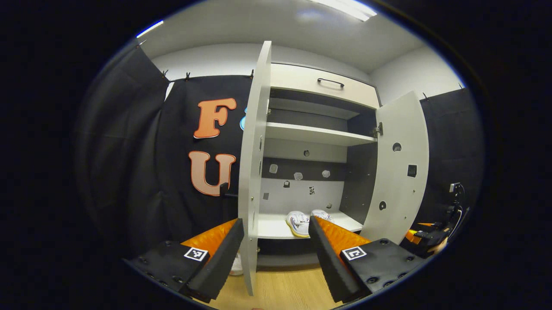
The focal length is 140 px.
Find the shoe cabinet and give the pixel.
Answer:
[315,135]

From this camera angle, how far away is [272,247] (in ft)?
1.758

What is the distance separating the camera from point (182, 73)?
827 millimetres

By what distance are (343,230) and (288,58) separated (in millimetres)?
1703

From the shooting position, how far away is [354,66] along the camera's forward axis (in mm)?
1270

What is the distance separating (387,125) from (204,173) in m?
1.038

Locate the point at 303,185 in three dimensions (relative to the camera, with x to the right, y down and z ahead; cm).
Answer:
(15.8, 18.3, 72.0)

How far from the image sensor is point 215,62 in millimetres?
890

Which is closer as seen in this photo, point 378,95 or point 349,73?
point 378,95

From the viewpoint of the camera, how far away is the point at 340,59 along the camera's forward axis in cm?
125.1

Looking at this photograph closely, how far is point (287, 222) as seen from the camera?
0.543 metres

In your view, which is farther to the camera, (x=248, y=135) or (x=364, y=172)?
(x=364, y=172)

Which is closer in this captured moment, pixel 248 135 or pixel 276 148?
pixel 248 135

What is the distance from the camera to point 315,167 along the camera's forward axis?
72.8 centimetres

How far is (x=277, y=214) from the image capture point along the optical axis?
0.660m

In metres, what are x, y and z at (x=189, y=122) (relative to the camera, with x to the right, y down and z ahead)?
(-0.579, -0.261, 0.791)

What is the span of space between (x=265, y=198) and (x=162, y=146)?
0.803m

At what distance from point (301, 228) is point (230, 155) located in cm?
62.6
